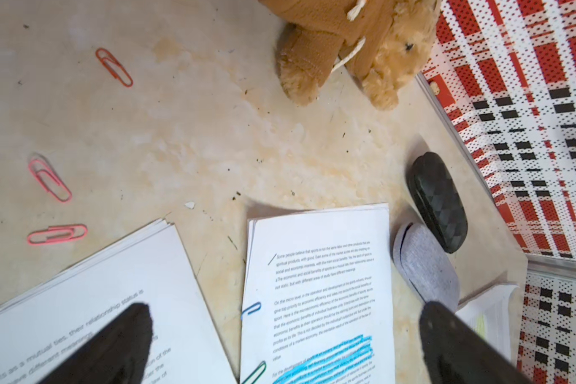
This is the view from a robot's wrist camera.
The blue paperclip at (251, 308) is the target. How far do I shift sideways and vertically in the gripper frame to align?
In the tool frame, pointing the fingers straight at the blue paperclip at (251, 308) calls for a shift of 2.8 centimeters to the left and 12.9 centimeters down.
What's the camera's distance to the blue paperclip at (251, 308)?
Depth: 24.2 centimeters.
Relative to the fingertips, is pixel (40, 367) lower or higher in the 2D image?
Pixel (40, 367) is lower in the 2D image.
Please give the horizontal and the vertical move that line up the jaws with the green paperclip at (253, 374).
2.6 centimeters to the left and 17.5 centimeters down, then it's aligned.
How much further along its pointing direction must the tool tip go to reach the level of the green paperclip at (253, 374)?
About 7.4 centimeters along the axis.
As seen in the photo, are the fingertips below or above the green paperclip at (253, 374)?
The fingertips appear above the green paperclip at (253, 374) in the photo.
